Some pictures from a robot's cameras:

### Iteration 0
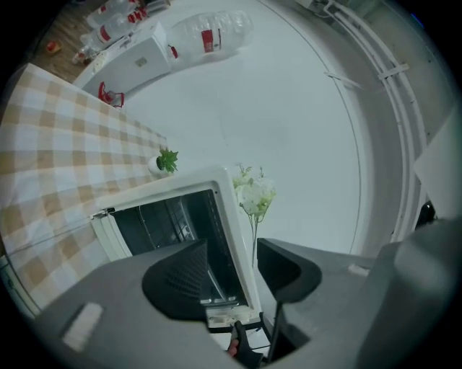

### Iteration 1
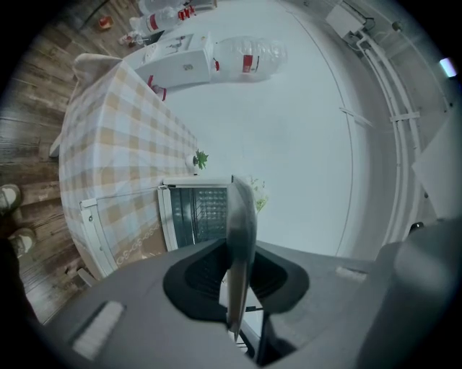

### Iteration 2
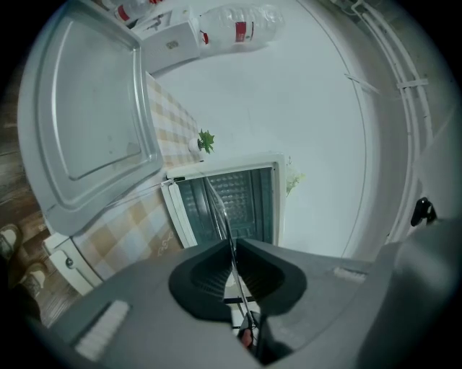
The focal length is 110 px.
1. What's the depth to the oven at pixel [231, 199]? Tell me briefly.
Close to 482 millimeters.
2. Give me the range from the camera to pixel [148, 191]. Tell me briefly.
172 millimeters or so.
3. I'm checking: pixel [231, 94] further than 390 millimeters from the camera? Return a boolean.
True
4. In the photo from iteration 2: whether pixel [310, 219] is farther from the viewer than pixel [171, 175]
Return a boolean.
True
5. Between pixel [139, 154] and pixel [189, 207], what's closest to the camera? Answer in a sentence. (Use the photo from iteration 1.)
That's pixel [139, 154].
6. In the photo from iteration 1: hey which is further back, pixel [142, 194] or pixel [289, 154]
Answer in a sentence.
It's pixel [289, 154].
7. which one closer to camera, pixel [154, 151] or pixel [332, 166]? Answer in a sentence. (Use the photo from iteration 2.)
The nearer one is pixel [154, 151].
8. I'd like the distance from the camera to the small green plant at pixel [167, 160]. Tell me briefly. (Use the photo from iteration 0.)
Somewhere near 349 millimeters.
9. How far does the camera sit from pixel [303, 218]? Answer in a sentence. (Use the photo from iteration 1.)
It's 727 millimeters away.
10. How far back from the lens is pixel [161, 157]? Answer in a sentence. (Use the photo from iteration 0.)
The depth is 337 millimeters.
